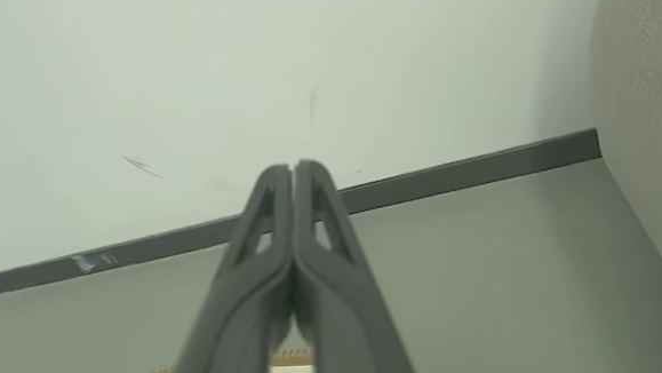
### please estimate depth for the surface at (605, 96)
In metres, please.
0.492 metres

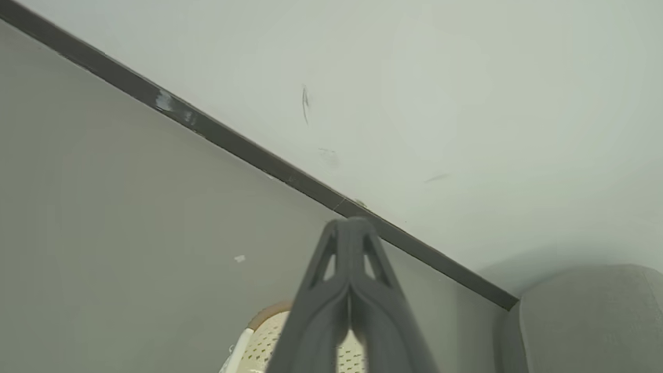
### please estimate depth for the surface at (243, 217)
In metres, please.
0.615 metres

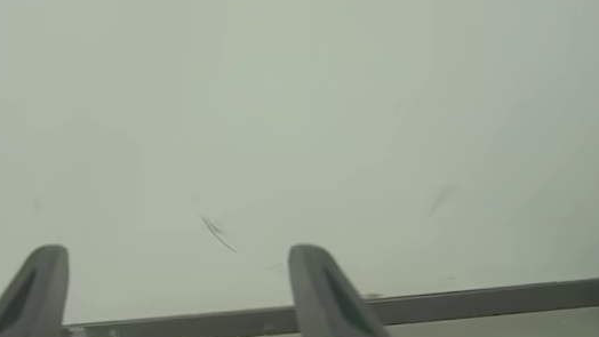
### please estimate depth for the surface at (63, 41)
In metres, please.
0.500 metres

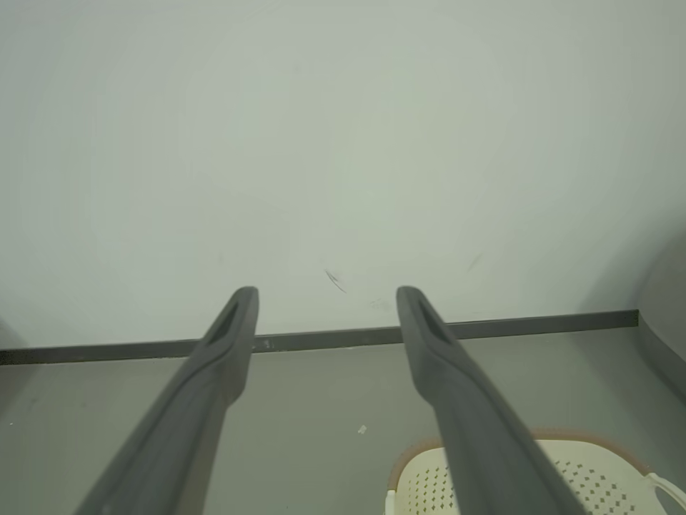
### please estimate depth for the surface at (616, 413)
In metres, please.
0.561 metres

